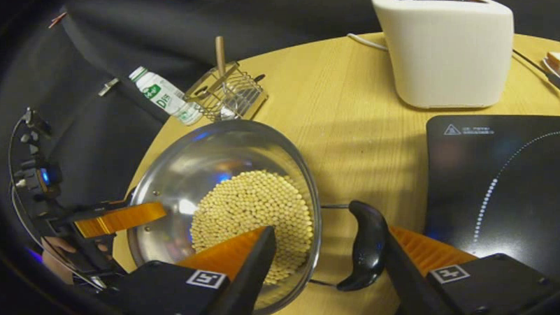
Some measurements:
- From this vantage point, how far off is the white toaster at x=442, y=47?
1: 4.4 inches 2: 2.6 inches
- 1
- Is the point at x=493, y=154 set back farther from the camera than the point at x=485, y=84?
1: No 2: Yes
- 1
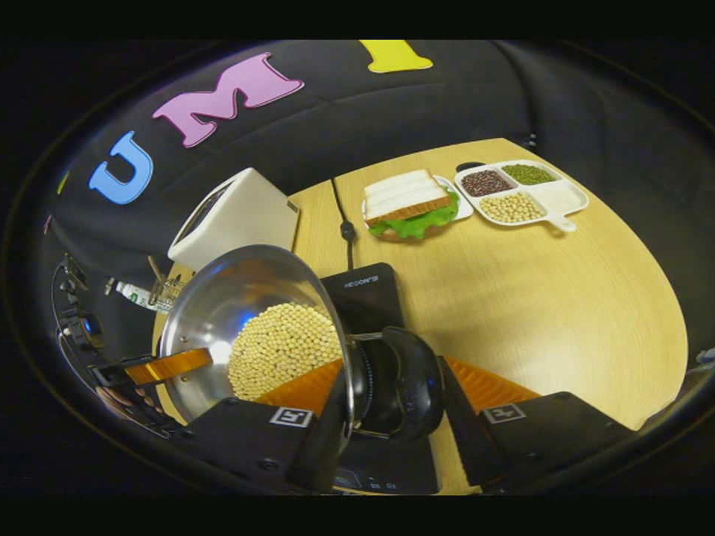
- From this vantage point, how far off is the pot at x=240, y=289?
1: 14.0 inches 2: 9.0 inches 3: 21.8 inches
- 2
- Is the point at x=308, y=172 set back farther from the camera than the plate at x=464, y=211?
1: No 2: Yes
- 2
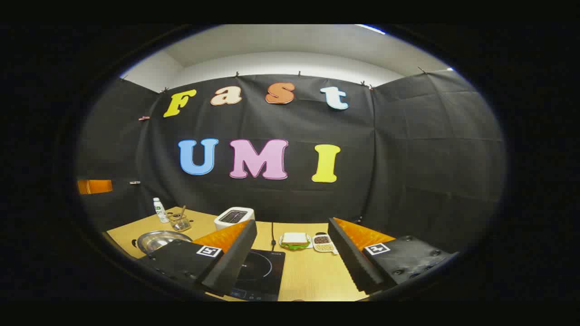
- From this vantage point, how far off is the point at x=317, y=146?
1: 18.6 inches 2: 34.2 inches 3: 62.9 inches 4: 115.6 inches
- 2
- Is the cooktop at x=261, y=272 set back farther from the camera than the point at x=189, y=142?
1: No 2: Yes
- 1
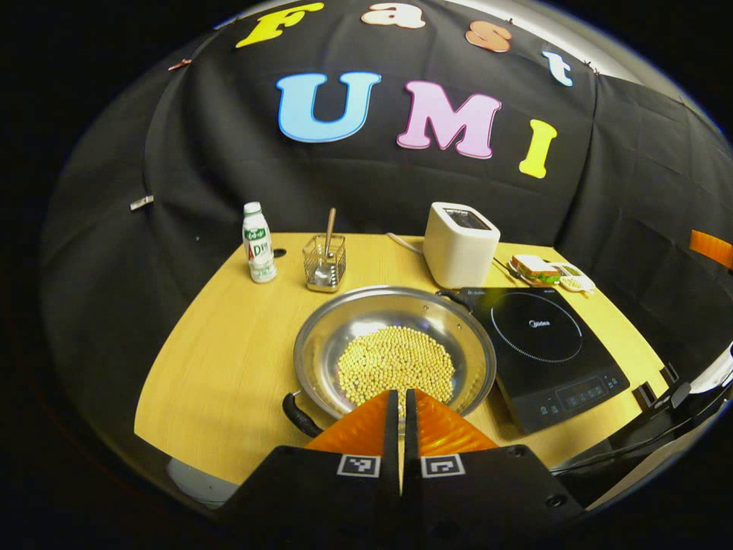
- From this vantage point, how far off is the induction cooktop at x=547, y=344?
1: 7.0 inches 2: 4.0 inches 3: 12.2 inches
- 3
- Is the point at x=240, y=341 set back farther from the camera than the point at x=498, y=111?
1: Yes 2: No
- 2
